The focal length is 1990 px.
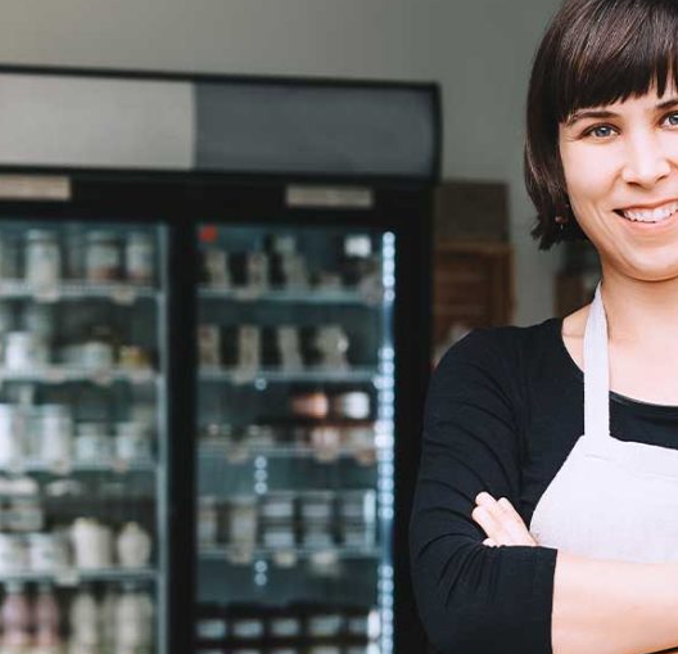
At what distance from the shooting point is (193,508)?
215 inches

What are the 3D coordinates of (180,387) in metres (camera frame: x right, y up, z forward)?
(-0.43, -0.17, 5.43)

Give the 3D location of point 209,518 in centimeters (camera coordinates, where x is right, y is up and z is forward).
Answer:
(-37, -55, 571)

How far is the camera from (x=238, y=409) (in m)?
5.79

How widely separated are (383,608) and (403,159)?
1267 millimetres

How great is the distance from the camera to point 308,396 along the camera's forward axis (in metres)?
5.72

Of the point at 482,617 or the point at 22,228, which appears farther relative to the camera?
the point at 22,228

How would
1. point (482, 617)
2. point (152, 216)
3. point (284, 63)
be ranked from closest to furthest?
point (482, 617), point (152, 216), point (284, 63)

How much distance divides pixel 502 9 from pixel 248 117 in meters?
1.51

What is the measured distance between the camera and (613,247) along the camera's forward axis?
170cm

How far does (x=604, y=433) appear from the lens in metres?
1.67

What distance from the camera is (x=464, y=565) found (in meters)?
1.61

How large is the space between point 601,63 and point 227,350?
406 cm

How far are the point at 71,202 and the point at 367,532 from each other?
4.22 feet

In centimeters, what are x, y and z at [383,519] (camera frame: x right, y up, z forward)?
(13, -54, 561)

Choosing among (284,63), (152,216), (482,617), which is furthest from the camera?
(284,63)

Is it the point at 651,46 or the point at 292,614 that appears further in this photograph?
the point at 292,614

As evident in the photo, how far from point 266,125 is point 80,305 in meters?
0.78

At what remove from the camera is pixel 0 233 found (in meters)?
5.63

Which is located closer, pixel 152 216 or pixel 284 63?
pixel 152 216

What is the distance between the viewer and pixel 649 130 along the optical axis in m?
1.67

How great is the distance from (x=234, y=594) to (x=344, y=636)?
35cm

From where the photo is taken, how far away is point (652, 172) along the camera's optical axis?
5.41ft
